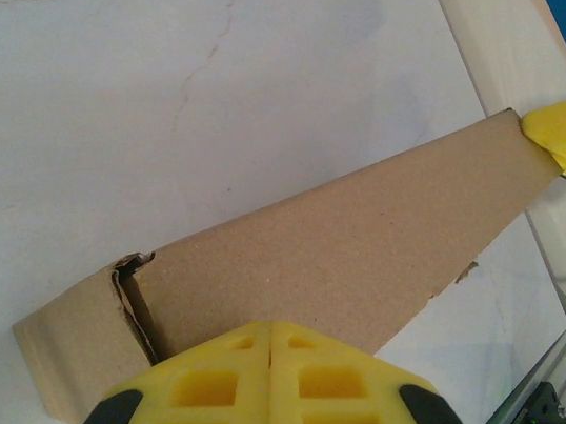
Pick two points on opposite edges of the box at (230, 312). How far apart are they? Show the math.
Actual size ~ 27.6 cm
Edge pixels: (38, 386), (539, 193)
Apparent size = sqrt((539 - 38)**2 + (386 - 193)**2) = 537 px
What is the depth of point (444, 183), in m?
0.184
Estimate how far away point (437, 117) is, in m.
0.556
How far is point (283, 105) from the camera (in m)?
0.376
